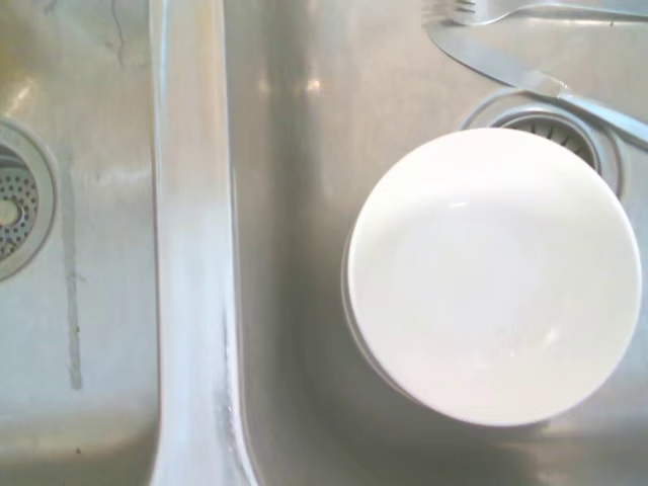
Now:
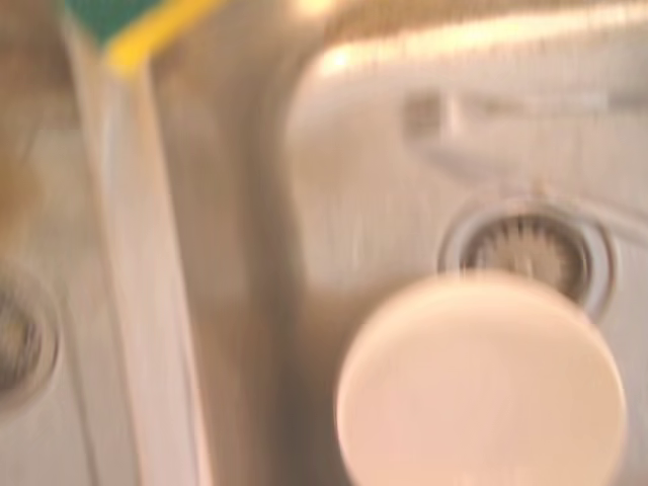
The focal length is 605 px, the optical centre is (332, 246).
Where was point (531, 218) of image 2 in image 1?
[544, 121]
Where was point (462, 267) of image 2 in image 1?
hidden
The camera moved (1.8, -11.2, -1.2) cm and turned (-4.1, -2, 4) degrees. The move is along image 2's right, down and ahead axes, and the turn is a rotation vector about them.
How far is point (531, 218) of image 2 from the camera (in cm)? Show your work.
In image 1: (544, 121)
Lens distortion: small
With the camera's turn undone = (544, 121) rotated by (4.1, 2, -4) degrees = (561, 57)
Disparity in y = 57 − 218 = -161 px
Pixels from centre = 57 − 246 = -189 px
Depth = (focal length × move down − pixels from centre × move ahead) / disparity = (605 × (-11.2) − (-189) × (-1.2)) / (-161) = (-6776 − 226.8) / (-161) = -7002.8 / (-161) = 43.5 cm
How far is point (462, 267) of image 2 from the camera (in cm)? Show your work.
In image 1: hidden, so can't triangulate
Estimated depth ≈ 43.6 cm
